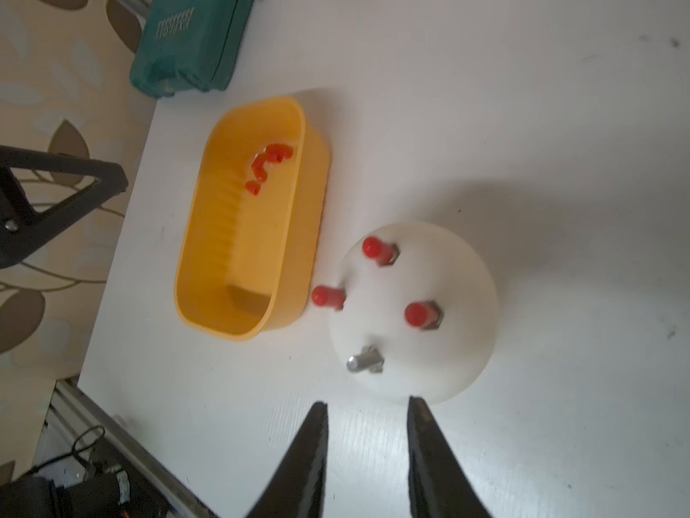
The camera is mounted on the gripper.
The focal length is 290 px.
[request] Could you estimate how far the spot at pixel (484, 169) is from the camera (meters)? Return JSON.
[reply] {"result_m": 0.257}
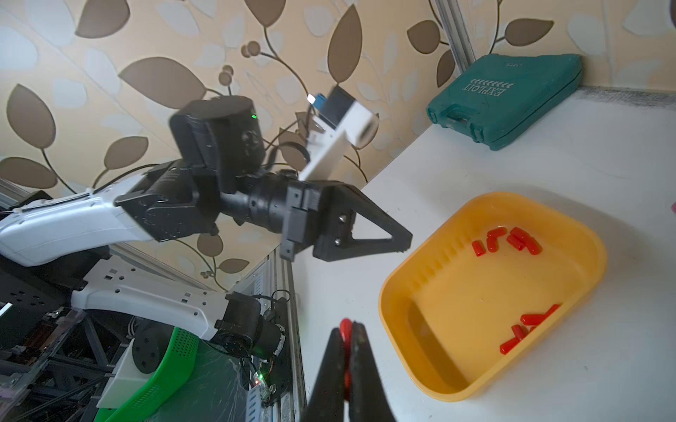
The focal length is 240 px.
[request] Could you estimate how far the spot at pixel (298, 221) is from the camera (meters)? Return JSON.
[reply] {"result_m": 0.202}
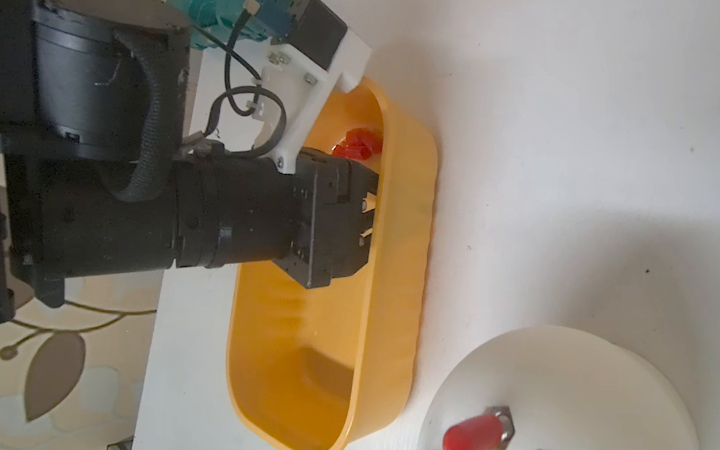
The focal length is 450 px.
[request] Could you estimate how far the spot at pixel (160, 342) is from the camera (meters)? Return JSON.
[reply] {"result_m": 0.686}
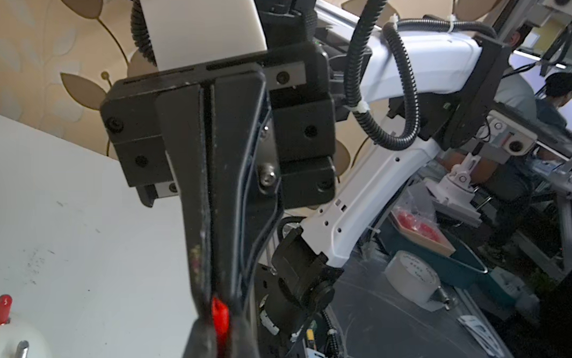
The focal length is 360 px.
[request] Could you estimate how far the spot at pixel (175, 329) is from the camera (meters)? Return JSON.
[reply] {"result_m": 0.478}
